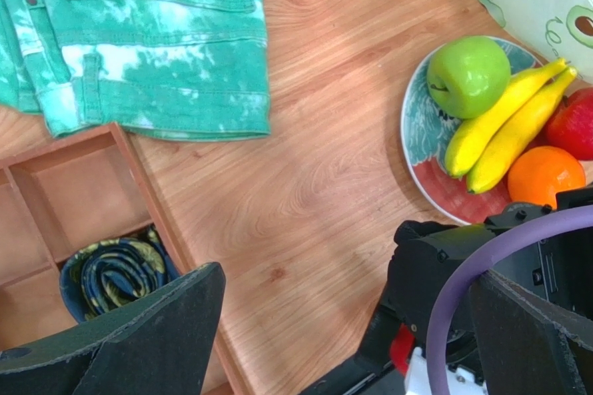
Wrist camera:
> Pushing the green apple rightward: does that bring it nearer the image centre?
A: yes B: no
B: no
> Is the claim 'the patterned plate seen at (428, 127) is not on the left side of the photo' correct?
A: no B: yes
B: yes
> Compared with the spot now at the image centre, does the cloth seen at (90, 50) slip out of the picture later or earlier when the camera turns left?
A: earlier B: later
B: later
